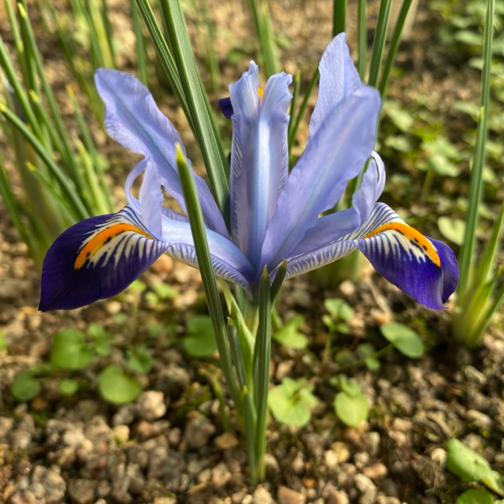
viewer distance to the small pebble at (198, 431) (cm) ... 15.6
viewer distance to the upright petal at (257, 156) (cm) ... 12.4
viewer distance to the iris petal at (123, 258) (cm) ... 11.2
